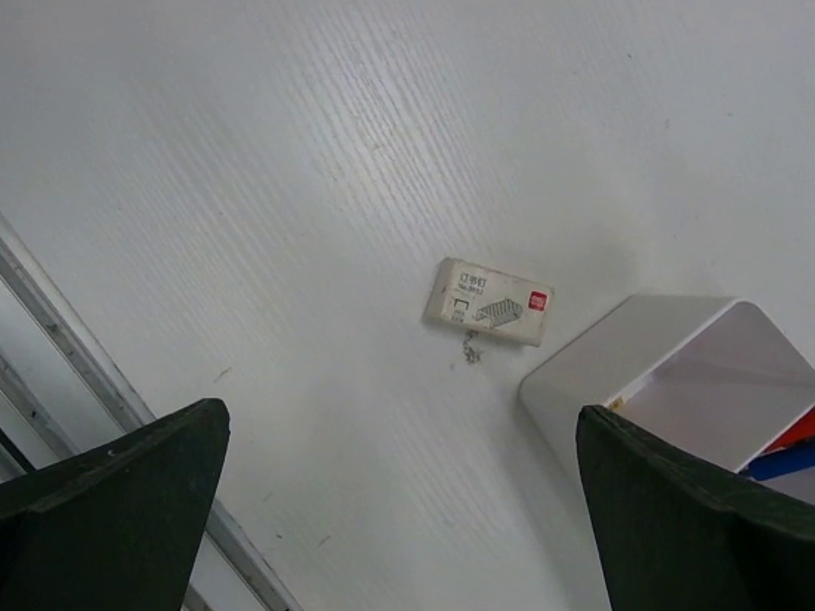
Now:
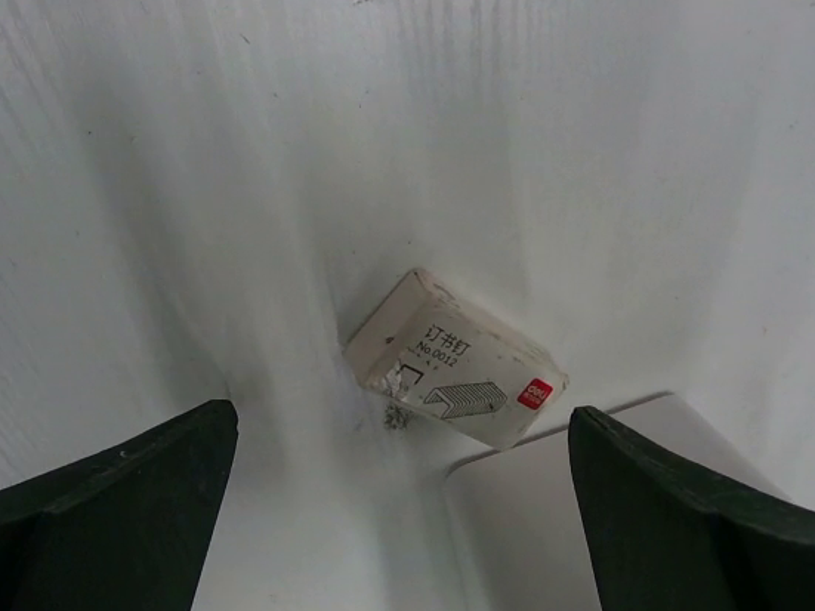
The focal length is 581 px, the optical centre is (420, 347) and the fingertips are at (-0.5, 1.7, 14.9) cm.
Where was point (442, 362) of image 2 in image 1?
[475, 293]
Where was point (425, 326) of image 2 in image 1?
[457, 274]
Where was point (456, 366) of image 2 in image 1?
[484, 293]
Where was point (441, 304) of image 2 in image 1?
[461, 261]
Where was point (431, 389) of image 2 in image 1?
[476, 311]
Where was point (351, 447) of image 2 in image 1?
[452, 382]
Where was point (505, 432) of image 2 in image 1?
[532, 330]
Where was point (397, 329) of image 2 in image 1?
[445, 283]
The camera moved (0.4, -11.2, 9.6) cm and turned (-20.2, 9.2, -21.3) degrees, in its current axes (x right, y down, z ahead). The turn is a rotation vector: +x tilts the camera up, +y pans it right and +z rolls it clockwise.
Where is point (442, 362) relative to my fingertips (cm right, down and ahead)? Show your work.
Match in image 1: (475, 293)
Lens distortion: small
Corrected for the turn = (475, 293) rotated by (20.2, -9.2, 21.3) degrees = (441, 84)
Parallax in y = 84 - 362 = -278 px
Pixels from centre = 84 - 347 = -263 px
Depth = (focal length * move down - pixels from centre * move ahead) / parallax = (581 * (-11.2) - (-263) * 9.6) / (-278) = (-6507.2 - (-2524.8)) / (-278) = -3982.4 / (-278) = 14.3 cm
Right of the camera = (x - centre x) * depth / focal length = (442 - 420) * 14.3 / 581 = 0.5 cm
Down from the camera = (y - centre y) * depth / focal length = (362 - 347) * 14.3 / 581 = 0.4 cm
From the fingertips = (right, down, depth) - fingertips = (0.5, 0.4, 14.3) - (-0.5, 1.7, 14.9) = (1.0, -1.3, -0.6) cm
Between the fingers? maybe
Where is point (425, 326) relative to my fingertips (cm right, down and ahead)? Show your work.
Match in image 1: (457, 274)
Lens distortion: small
Corrected for the turn = (457, 274) rotated by (20.2, -9.2, 21.3) degrees = (431, 55)
Parallax in y = 55 - 326 = -271 px
Pixels from centre = 55 - 347 = -292 px
Depth = (focal length * move down - pixels from centre * move ahead) / parallax = (581 * (-11.2) - (-292) * 9.6) / (-271) = (-6507.2 - (-2803.2)) / (-271) = -3704 / (-271) = 13.7 cm
Right of the camera = (x - centre x) * depth / focal length = (425 - 420) * 13.7 / 581 = 0.1 cm
Down from the camera = (y - centre y) * depth / focal length = (326 - 347) * 13.7 / 581 = -0.5 cm
From the fingertips = (right, down, depth) - fingertips = (0.1, -0.5, 13.7) - (-0.5, 1.7, 14.9) = (0.6, -2.2, -1.2) cm
Between the fingers? no
